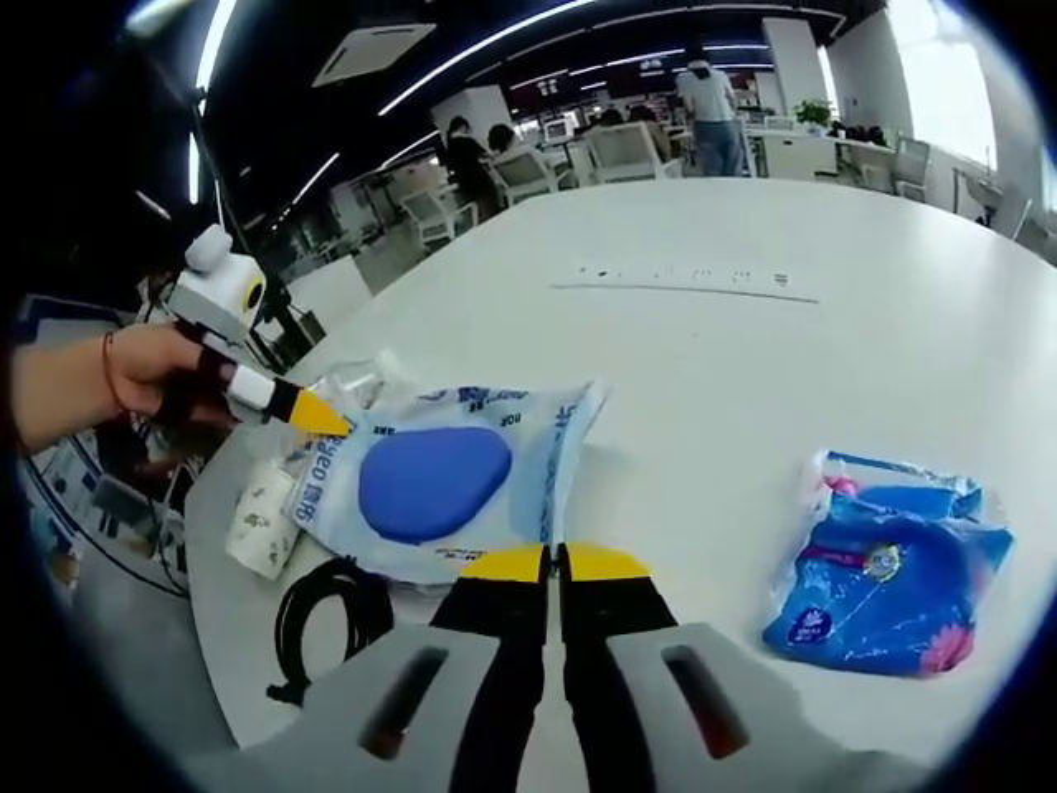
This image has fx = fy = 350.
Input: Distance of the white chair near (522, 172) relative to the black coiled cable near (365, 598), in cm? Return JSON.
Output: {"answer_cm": 293.0}
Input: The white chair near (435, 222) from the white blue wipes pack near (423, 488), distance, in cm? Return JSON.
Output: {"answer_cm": 324.4}
